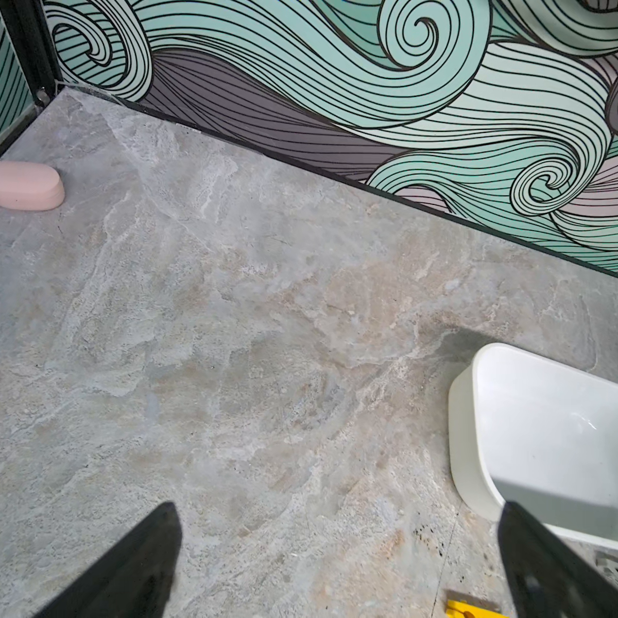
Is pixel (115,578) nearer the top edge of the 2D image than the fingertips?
no
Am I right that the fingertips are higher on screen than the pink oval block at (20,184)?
no
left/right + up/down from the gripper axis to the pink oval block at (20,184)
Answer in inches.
left 11.8 and up 1.8
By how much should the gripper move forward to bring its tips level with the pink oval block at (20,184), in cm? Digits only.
28.2
